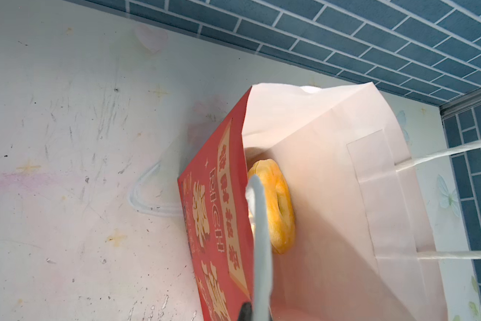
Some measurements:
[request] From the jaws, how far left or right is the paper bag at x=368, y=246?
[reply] 108 mm right
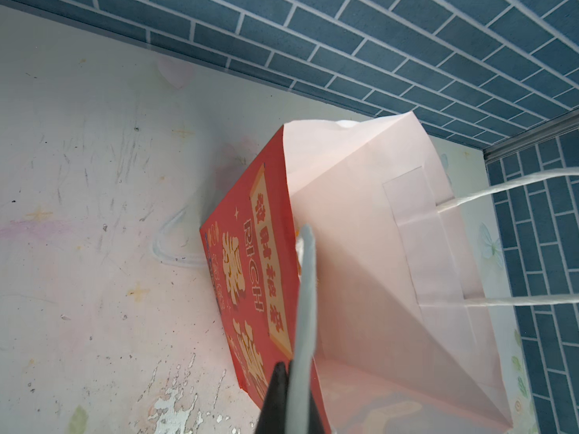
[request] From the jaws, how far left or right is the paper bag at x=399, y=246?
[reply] 102 mm right
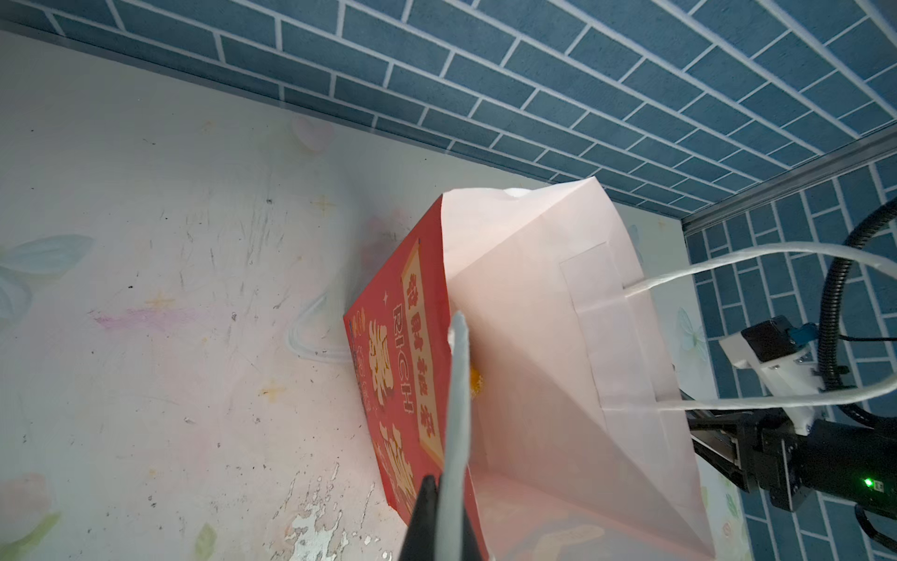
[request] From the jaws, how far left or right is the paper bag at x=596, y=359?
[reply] 113 mm right
